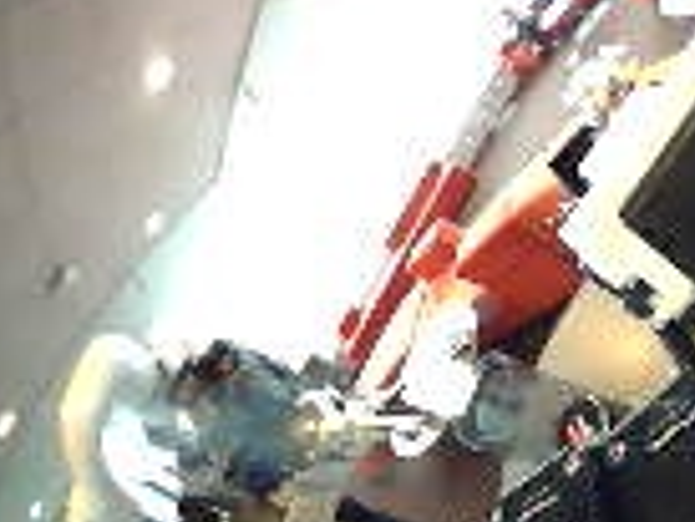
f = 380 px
Input: Tell me the distance from the viewpoint to the spot at column 337, row 73. Tell me briefly.
Output: Roughly 4.45 metres.
Input: How far does the camera sit from the spot at column 454, row 483? Tell me briefly.
Output: Somewhere near 2.09 metres.
Input: How much distance separates the camera from the spot at column 317, row 453? Answer in a sentence.
Output: It's 0.31 metres away.
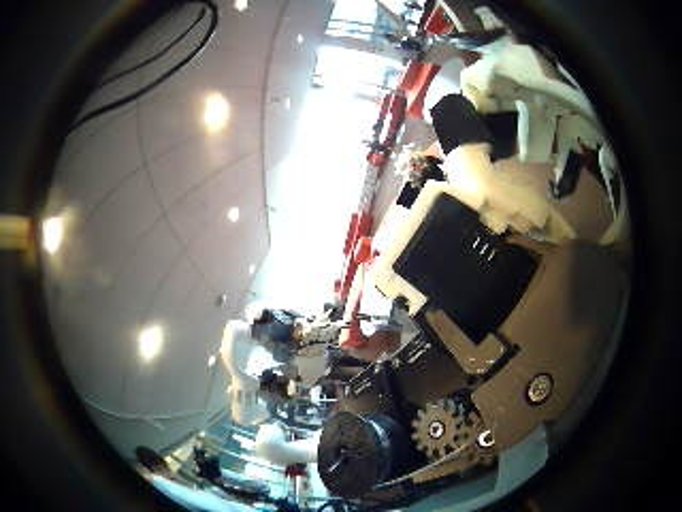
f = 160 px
Input: Tell me the distance from the viewpoint to the spot at column 275, row 316. Tell me briefly.
Output: Roughly 0.33 metres.
Input: How far does the camera sit from the spot at column 275, row 348? Tell me briefly.
Output: Somewhere near 0.27 metres.
Input: How much distance separates the camera from the spot at column 331, row 186? Answer in a sentence.
Output: It's 4.71 metres away.
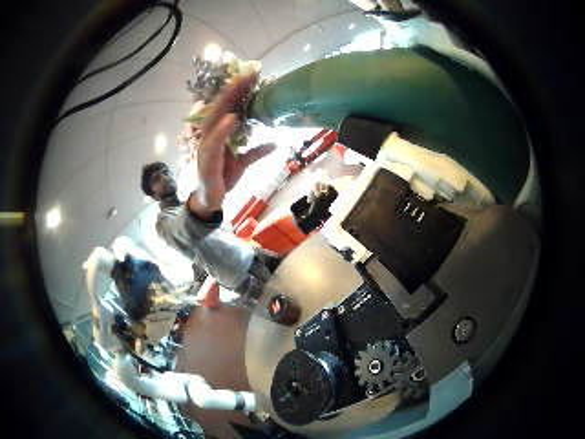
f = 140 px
Input: Tell me the distance from the viewpoint to the spot at column 342, row 275. Tell me briefly.
Output: Roughly 0.48 metres.
Input: How far does the camera sit from the spot at column 390, row 286? Tell me briefly.
Output: Somewhere near 0.32 metres.
Input: How much distance separates the camera from the spot at column 249, row 225? Answer in a sentence.
Output: It's 2.68 metres away.
